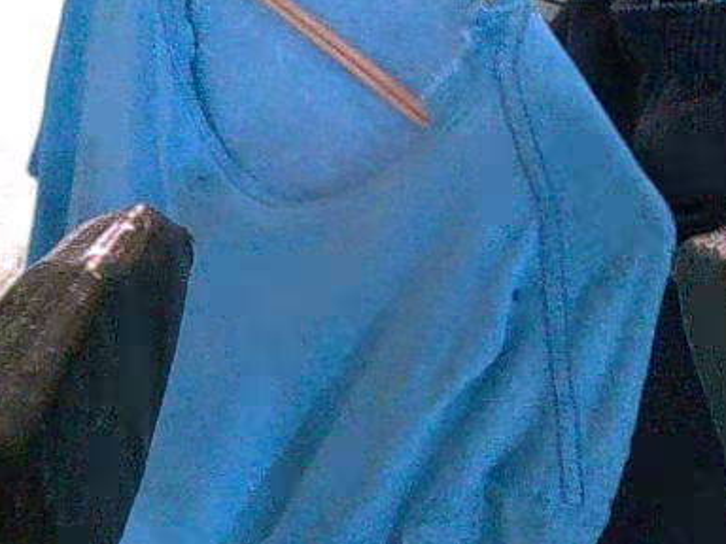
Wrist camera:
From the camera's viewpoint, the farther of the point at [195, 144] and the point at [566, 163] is the point at [195, 144].
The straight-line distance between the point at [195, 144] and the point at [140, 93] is 4 cm.
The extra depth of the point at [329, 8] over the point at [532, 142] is 7 cm.
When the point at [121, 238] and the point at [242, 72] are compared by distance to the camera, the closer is the point at [121, 238].
